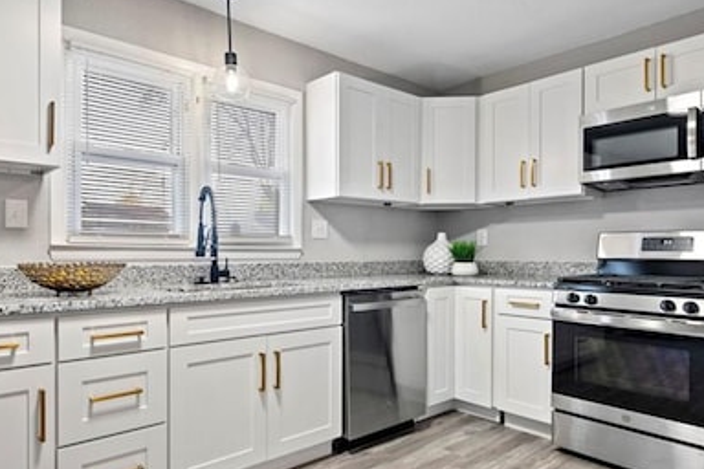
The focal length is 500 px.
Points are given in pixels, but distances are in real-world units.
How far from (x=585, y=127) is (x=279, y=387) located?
2.38m

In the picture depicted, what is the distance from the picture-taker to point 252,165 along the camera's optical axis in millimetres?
3194

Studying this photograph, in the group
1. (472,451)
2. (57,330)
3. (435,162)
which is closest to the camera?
(57,330)

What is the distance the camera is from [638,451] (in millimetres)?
2485

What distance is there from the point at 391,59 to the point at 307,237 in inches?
57.8

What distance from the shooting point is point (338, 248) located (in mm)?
3594

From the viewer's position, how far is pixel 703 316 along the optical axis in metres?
2.30

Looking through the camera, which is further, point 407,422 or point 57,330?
point 407,422

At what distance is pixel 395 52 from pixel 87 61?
6.47 feet

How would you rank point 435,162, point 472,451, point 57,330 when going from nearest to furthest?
point 57,330
point 472,451
point 435,162

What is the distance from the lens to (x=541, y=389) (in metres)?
2.97

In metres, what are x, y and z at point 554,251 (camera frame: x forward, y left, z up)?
(3.60, -1.45, -0.13)

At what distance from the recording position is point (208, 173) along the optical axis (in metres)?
2.97

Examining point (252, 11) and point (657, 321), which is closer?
point (657, 321)

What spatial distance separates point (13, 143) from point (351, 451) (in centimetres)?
221

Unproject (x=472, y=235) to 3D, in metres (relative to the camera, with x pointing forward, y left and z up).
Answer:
(4.12, -0.98, -0.01)

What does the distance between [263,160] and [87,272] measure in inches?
58.1

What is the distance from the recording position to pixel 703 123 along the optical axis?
265 cm

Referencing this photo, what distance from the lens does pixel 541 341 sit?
9.81ft

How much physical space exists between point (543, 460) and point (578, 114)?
6.86 feet

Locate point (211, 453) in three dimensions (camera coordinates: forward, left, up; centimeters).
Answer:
(223, 63, -98)

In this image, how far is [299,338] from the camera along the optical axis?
2577 millimetres

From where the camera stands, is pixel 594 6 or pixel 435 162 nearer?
pixel 594 6
